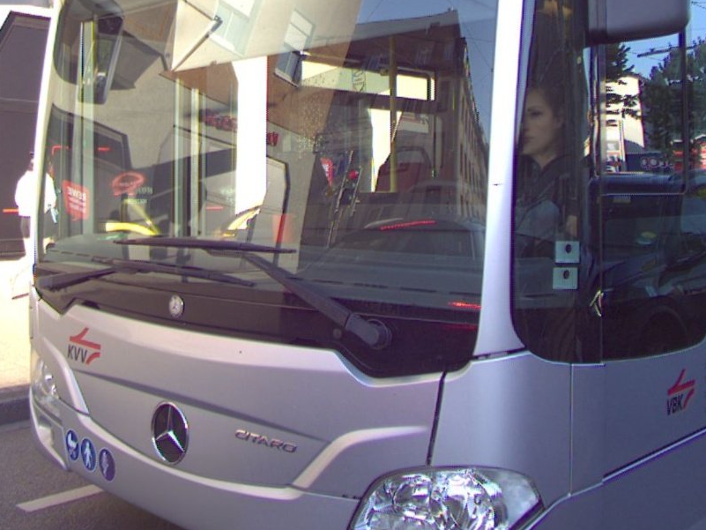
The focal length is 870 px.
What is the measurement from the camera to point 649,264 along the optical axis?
3600 millimetres

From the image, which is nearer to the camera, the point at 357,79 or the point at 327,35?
the point at 327,35

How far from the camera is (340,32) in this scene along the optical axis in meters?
2.95

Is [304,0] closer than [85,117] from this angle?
Yes

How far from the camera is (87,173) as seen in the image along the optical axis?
13.3 feet

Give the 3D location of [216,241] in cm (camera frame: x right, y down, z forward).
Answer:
(-48, -8, 310)

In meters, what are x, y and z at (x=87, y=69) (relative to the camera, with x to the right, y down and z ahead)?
(-1.26, -0.90, 4.02)

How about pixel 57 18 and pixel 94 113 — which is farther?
pixel 94 113

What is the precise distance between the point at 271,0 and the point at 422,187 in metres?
0.96

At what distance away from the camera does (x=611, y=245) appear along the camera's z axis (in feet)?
10.5

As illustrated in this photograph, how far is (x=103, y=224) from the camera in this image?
406cm

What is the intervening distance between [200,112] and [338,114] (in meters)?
1.20

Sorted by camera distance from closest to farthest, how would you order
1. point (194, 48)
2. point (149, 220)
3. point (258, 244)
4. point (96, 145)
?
point (258, 244) → point (194, 48) → point (96, 145) → point (149, 220)

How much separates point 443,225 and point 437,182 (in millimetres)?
158

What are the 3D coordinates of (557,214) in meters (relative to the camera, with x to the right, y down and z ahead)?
(0.55, -0.14, 2.59)

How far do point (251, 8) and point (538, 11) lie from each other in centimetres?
117

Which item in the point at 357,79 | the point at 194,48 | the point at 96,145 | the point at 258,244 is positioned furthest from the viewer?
the point at 96,145

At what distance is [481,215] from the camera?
2.49m

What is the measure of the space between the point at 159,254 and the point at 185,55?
80cm

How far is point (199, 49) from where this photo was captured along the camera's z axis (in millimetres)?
3354

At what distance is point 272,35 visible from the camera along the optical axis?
312 centimetres

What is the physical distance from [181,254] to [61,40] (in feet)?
4.37

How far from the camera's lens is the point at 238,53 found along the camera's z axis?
326 cm
